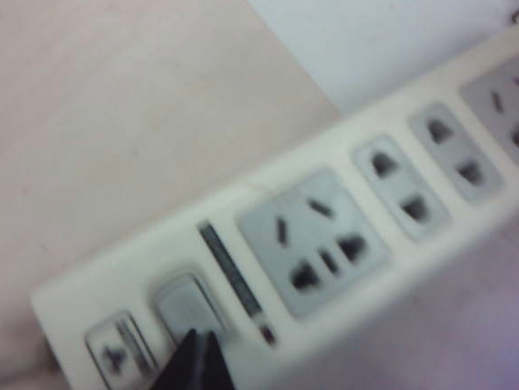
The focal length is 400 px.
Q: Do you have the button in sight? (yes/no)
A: yes
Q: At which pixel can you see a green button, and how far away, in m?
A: This photo doesn't show any green button.
